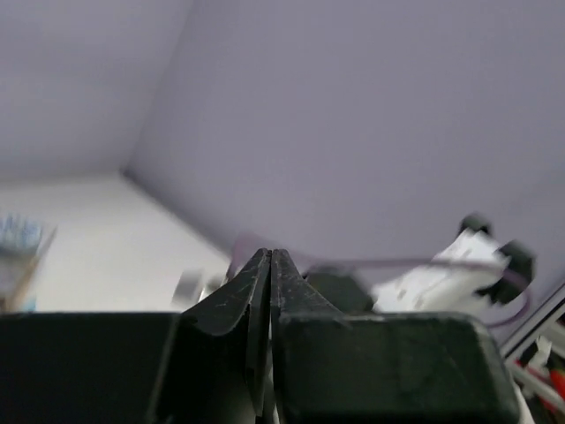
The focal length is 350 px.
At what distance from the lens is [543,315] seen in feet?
2.178

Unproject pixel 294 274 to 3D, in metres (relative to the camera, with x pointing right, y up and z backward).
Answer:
(0.003, -0.018, -0.109)

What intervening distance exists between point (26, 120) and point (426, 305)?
0.777 m

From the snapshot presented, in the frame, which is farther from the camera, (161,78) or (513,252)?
(161,78)

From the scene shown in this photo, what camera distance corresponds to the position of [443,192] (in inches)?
27.92

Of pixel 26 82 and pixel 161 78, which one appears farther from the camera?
pixel 161 78

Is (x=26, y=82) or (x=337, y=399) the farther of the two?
(x=26, y=82)

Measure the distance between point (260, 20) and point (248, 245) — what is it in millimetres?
532

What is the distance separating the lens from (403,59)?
690 mm

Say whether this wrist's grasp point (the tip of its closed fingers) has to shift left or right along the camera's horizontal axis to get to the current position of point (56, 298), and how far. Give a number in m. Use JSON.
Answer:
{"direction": "left", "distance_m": 0.346}

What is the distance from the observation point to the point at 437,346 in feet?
0.105

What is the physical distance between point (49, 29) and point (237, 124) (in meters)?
0.398

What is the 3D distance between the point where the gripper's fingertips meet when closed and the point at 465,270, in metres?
0.344

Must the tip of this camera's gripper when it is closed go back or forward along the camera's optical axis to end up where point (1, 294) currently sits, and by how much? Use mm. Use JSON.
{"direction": "forward", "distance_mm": 278}

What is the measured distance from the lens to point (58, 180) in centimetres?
79.5

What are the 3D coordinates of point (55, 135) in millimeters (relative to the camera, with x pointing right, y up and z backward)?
(-496, 176, -738)

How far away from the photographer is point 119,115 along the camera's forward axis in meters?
0.853

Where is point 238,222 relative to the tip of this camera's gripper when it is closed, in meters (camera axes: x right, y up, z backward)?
(-0.113, 0.003, -0.744)

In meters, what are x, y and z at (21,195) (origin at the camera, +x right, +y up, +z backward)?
(-0.530, 0.043, -0.688)

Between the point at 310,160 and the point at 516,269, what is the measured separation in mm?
487

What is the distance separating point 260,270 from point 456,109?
0.694m

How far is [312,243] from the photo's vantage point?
0.834 m

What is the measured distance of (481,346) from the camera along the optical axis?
0.032 meters

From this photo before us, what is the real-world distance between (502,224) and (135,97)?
2.908 ft

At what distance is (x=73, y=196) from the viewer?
30.41 inches

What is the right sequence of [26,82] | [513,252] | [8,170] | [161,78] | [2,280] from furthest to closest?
[161,78] → [8,170] → [26,82] → [2,280] → [513,252]

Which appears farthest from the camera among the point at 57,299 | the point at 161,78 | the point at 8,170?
the point at 161,78
